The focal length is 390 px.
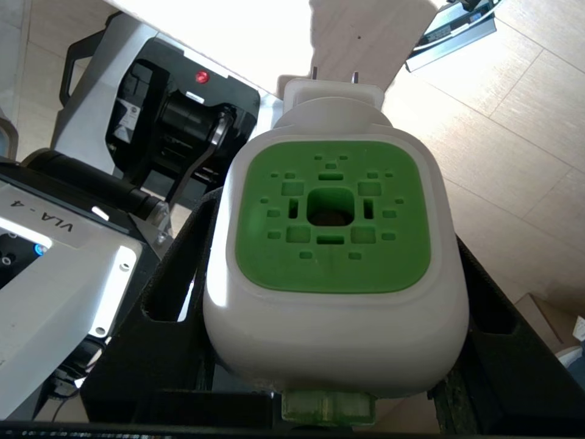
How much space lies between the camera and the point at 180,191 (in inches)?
34.56

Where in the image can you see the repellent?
(333, 244)

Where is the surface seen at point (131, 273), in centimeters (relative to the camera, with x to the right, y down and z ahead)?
(-16.7, 5.6, 40.3)

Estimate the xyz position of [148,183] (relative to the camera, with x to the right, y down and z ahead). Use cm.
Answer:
(-34.0, -8.6, 92.0)

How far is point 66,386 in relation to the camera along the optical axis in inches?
18.20

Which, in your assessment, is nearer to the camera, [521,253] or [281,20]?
[281,20]

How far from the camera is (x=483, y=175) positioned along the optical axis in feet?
3.71

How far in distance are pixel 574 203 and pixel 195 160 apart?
1076 mm

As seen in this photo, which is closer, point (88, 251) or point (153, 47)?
point (88, 251)

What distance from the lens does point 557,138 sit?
3.467 ft

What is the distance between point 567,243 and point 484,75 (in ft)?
2.02

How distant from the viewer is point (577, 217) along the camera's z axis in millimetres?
1174

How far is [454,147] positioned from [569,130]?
0.29 meters

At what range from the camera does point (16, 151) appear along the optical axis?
3.945 ft

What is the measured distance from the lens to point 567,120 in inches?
40.52

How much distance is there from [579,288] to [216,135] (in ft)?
4.16

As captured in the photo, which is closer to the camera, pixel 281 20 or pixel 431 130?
pixel 281 20

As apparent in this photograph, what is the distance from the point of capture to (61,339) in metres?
0.33
